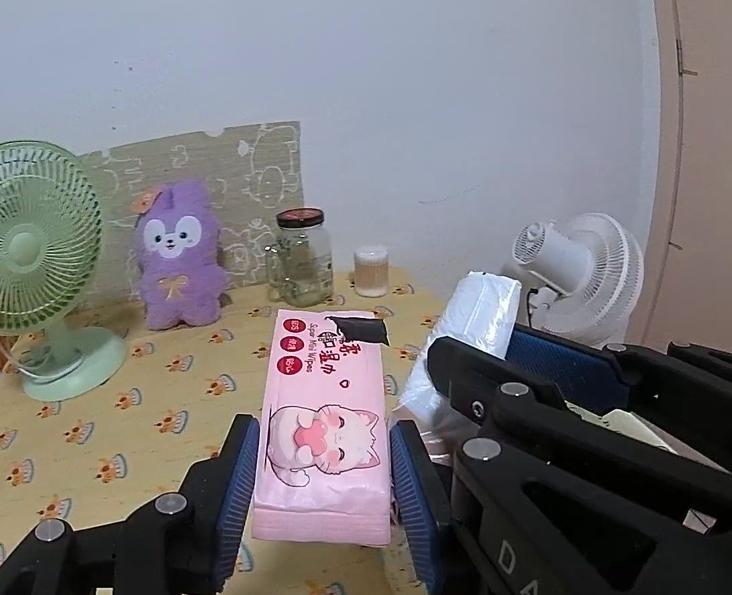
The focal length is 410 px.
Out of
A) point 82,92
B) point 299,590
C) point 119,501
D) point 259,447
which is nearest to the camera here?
point 259,447

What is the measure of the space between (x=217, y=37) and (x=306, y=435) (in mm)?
652

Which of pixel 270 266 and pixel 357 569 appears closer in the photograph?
pixel 357 569

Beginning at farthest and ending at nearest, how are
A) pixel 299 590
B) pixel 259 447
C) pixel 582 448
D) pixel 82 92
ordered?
1. pixel 82 92
2. pixel 299 590
3. pixel 259 447
4. pixel 582 448

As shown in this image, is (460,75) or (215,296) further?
(460,75)

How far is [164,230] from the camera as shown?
55.6cm

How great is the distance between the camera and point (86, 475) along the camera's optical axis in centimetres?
31.3

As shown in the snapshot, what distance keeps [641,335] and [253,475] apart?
55.13 inches

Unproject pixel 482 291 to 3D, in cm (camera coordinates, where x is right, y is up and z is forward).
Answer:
(4.3, 0.2, 14.8)

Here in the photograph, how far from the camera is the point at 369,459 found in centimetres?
11.6

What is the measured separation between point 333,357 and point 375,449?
38 millimetres

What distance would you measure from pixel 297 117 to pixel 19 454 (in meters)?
0.637

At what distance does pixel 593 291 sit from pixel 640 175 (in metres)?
0.584

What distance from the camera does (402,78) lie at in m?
0.673

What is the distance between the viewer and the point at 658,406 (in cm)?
9.6

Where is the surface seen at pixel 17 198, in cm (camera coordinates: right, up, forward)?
(-34.7, 10.8, 29.9)

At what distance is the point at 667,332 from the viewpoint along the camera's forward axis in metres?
1.034

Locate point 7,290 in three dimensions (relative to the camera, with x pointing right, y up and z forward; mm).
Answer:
(-366, 14, 306)

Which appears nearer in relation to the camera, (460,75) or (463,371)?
(463,371)

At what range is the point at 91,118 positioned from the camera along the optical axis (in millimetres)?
502

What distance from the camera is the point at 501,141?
0.798 metres

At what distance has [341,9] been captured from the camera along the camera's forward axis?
584mm

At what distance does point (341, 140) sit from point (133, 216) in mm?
375
